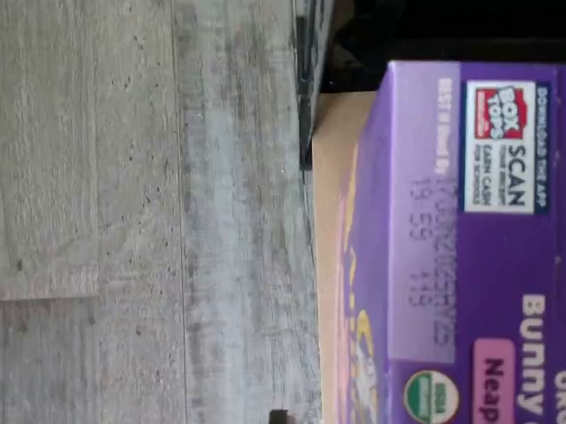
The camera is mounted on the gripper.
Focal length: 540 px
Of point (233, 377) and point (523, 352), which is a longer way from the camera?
Point (233, 377).
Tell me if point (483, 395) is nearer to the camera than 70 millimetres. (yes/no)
No.
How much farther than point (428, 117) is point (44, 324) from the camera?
Approx. 266 millimetres.
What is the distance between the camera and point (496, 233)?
Approx. 99 millimetres.
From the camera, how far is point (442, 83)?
Approx. 102 millimetres.
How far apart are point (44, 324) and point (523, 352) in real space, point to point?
Approx. 344 millimetres.
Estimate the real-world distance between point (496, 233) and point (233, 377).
Approx. 297 millimetres.
